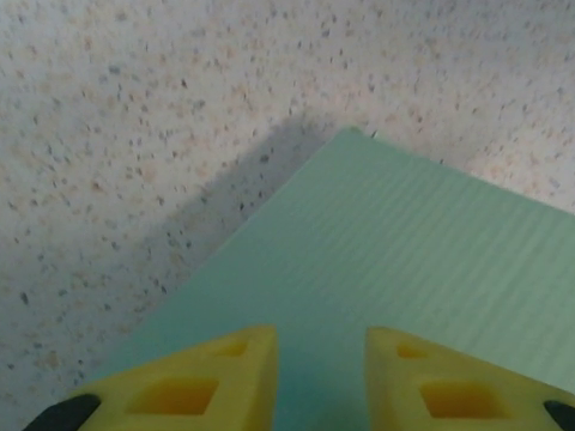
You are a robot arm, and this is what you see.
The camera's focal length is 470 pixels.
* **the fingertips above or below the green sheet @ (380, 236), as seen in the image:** Below.
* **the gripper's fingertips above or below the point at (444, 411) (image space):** Above.
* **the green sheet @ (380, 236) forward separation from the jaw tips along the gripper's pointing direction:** 4.7 cm.
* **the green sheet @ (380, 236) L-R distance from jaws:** 1.7 cm right.
